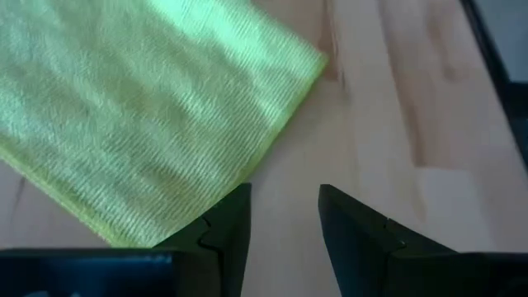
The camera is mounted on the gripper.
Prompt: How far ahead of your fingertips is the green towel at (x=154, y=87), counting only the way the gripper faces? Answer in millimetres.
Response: 51 mm or so.

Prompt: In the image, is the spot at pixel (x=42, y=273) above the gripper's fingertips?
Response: No.

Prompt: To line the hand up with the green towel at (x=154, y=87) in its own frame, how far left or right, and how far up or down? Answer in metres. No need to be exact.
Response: Move 0.07 m to the left and 0.04 m up.

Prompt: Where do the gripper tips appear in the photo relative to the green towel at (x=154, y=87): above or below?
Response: The gripper tips appear below the green towel at (x=154, y=87) in the photo.

